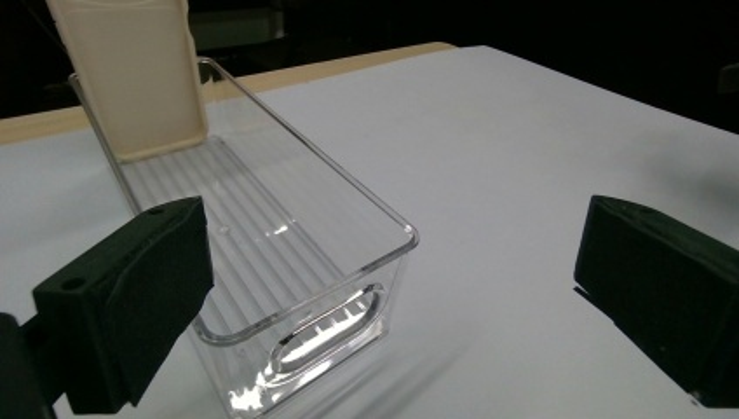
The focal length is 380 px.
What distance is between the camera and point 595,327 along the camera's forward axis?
23.5 cm

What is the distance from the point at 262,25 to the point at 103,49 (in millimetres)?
1631

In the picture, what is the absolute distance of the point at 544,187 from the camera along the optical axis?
13.79 inches

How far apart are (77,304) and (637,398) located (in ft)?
0.833

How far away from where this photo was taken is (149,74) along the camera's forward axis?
0.287 meters

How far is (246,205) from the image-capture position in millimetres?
285

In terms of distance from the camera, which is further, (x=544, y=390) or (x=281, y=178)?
(x=281, y=178)

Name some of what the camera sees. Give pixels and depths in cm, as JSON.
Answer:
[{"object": "phone", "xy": [131, 72], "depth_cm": 27.9}]

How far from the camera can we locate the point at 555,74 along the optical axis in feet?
2.016

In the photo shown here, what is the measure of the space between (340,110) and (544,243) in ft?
0.831

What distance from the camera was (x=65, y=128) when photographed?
0.372 metres

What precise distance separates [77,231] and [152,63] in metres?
0.133

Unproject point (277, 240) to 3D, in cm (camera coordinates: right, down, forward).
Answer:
(-6.3, 2.1, 26.2)

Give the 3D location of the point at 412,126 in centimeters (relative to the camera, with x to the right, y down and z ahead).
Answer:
(4.7, -9.1, 41.4)

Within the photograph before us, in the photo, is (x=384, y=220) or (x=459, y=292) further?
(x=459, y=292)

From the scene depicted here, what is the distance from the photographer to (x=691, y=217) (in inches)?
13.44

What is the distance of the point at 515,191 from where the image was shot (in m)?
0.342
